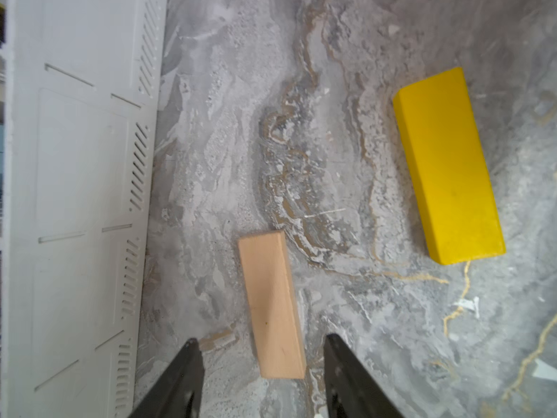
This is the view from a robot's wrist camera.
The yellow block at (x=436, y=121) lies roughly 13.3 cm from the fingertips.
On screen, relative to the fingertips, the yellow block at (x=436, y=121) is higher.
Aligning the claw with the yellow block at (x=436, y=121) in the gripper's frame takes 9.0 cm to the right and 7.1 cm up.
